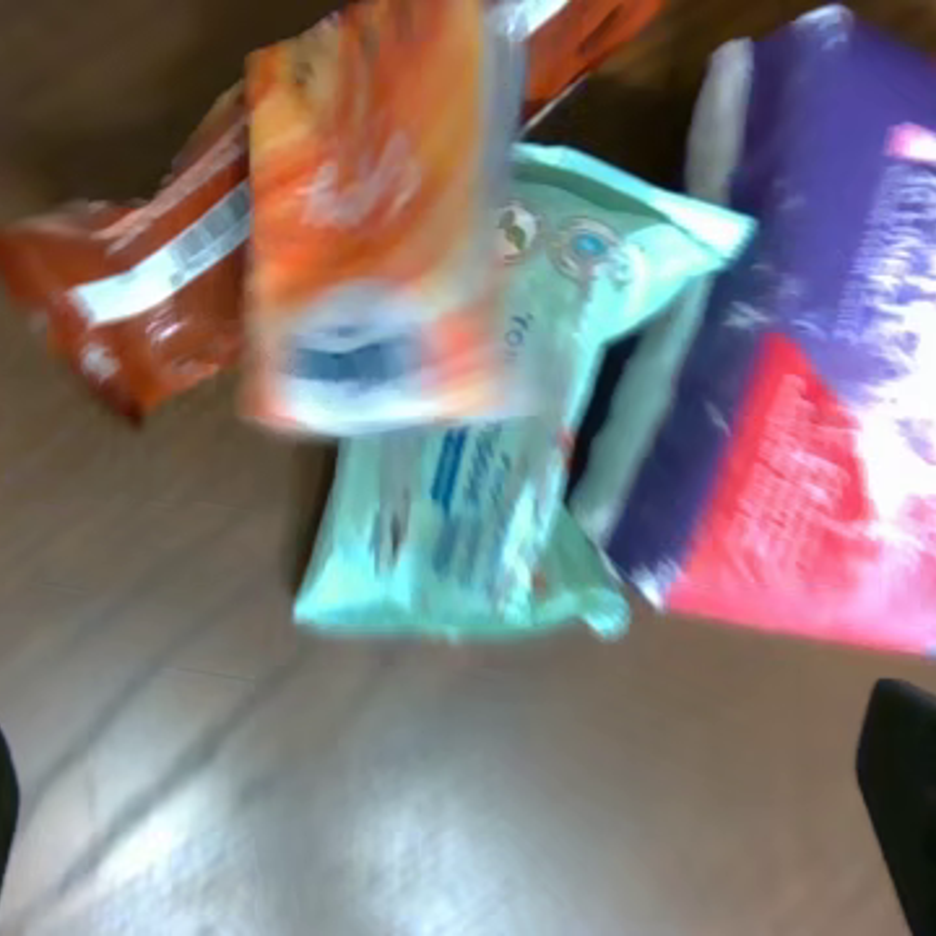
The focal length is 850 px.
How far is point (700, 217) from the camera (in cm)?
17.9
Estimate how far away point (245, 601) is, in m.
0.21
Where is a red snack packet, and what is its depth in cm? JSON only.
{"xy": [123, 271], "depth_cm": 16.7}
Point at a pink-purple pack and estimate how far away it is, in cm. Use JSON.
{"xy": [874, 492], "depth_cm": 18.4}
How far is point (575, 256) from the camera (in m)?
0.17
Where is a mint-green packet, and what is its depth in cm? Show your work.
Pixel: (453, 557)
Endpoints: (451, 637), (601, 161)
Apparent size = √((601 − 451)² + (637 − 161)²) = 499 px
Real size ≈ 10.9 cm
Distance from the camera = focal length × real size / apparent size = 850 × 10.9 / 499 = 18.6 cm
